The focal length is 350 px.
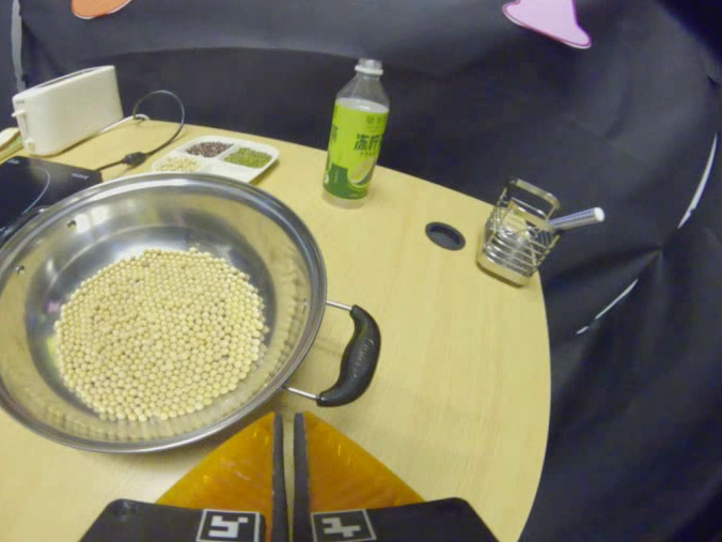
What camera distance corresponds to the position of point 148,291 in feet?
0.77

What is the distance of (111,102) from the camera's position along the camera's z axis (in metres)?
0.49

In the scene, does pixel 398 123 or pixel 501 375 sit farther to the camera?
pixel 398 123

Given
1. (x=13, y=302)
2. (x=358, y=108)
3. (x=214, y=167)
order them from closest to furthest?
(x=13, y=302) < (x=358, y=108) < (x=214, y=167)

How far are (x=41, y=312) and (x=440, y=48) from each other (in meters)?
0.69

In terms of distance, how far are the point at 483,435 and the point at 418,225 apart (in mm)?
303

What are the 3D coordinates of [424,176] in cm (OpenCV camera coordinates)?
(13.4, -21.1, 65.6)

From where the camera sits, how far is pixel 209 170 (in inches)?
16.23

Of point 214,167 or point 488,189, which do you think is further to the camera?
point 488,189

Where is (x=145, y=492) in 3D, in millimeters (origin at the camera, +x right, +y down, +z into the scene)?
(-133, 171, 148)

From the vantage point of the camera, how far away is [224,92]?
22.76 inches

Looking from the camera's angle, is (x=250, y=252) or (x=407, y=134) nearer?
(x=250, y=252)

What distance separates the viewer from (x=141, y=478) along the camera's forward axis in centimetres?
15.4

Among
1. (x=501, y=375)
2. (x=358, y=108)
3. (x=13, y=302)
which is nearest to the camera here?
(x=13, y=302)

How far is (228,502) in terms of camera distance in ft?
0.23

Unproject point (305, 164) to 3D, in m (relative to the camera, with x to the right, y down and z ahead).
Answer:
(-0.081, -0.194, 0.516)

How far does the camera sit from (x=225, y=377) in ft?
0.67

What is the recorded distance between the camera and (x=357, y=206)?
17.47 inches

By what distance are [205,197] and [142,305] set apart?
4.53 inches

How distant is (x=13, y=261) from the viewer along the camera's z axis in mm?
158

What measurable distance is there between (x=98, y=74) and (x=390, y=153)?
0.62 meters

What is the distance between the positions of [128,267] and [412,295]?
0.895ft

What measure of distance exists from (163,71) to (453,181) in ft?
2.23
